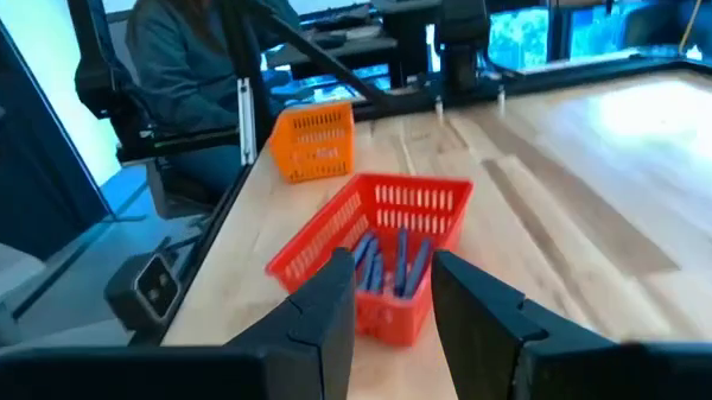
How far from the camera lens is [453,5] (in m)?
0.59

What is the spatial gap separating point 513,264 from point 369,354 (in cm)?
14.1

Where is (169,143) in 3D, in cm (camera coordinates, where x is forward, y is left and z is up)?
(71.1, 34.5, 10.5)

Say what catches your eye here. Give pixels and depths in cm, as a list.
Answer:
- seated person (202,57): 123.8 cm

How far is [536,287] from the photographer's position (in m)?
0.29

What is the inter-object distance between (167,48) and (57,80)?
1585mm

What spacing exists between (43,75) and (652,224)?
280.5 cm

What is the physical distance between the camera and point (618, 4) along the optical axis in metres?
2.02

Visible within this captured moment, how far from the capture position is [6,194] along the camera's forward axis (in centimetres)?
189.0

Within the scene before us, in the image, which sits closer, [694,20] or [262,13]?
[262,13]

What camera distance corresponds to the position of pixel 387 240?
36.6 cm

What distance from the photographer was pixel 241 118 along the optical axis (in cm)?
63.1

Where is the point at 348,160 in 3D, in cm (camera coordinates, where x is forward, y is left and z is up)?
(49.8, 1.0, 5.1)

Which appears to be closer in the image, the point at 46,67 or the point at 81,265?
the point at 81,265

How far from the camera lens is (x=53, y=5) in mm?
2257

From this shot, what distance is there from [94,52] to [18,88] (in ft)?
6.30

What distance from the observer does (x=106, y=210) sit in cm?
245.8

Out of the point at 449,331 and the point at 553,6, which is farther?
the point at 553,6
